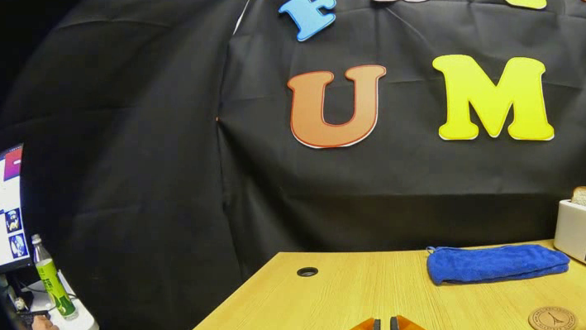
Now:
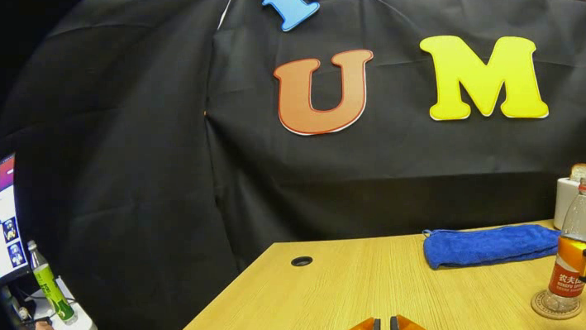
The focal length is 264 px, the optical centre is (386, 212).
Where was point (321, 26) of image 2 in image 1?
[336, 38]
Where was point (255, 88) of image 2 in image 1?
[268, 96]
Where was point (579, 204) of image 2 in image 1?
[579, 226]
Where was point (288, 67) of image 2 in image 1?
[302, 78]
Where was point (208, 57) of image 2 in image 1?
[223, 62]
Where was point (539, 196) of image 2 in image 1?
[540, 218]
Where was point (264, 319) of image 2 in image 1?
[271, 327]
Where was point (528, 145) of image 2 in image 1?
[533, 167]
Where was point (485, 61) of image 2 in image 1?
[495, 82]
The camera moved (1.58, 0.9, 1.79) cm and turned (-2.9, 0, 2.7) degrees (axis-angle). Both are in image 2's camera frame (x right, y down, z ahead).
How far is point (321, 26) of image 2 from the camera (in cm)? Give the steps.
In image 1: (336, 38)
Lens distortion: too large to triangulate
Depth by eye ≈ 62.1 cm
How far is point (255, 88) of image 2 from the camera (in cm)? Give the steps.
In image 1: (268, 96)
Lens distortion: too large to triangulate
Depth by eye ≈ 65.8 cm
